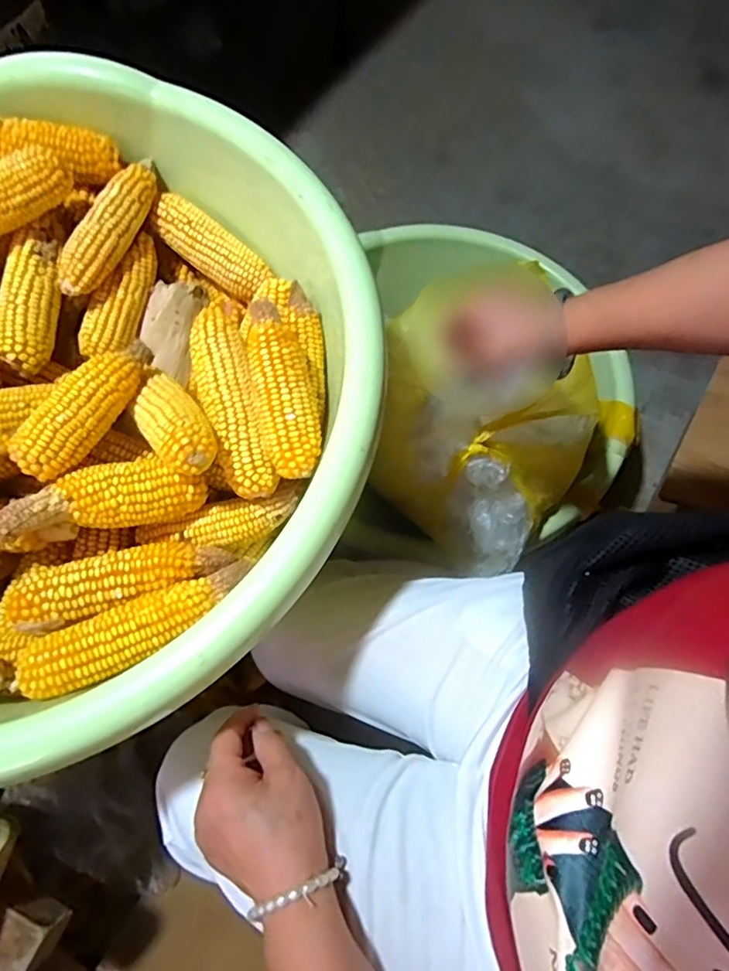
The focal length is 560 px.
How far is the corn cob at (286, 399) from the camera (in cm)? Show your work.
Edge pixels: (266, 298), (296, 479)
True size ~ 14.4 cm
Size in the image = sqrt((296 - 266)**2 + (479 - 298)**2) = 183 px
Distance = focal length * true size / size in the image = 560 * 14.4 / 183 = 44.1 cm
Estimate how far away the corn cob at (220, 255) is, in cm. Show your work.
Edge pixels: (156, 205), (259, 287)
True size ~ 12.8 cm
Size in the image = sqrt((259 - 156)**2 + (287 - 205)**2) = 132 px
Distance = focal length * true size / size in the image = 560 * 12.8 / 132 = 54.3 cm
